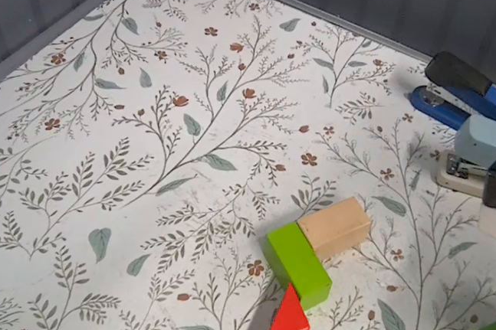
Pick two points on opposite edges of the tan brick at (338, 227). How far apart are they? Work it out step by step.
Actual size ≈ 5.7 cm
Opposite edges: (309, 241), (367, 215)
Apparent size = sqrt((367 - 309)^2 + (241 - 215)^2) = 64 px
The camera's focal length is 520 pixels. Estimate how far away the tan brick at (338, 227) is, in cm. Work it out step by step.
Distance = focal length * actual size / apparent size = 520 * 5.7 / 64 = 46.3 cm
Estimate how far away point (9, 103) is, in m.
0.519
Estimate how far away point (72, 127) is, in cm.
51.0
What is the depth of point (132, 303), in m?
0.409
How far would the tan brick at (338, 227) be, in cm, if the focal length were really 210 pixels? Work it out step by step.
Distance = focal length * actual size / apparent size = 210 * 5.7 / 64 = 18.7 cm
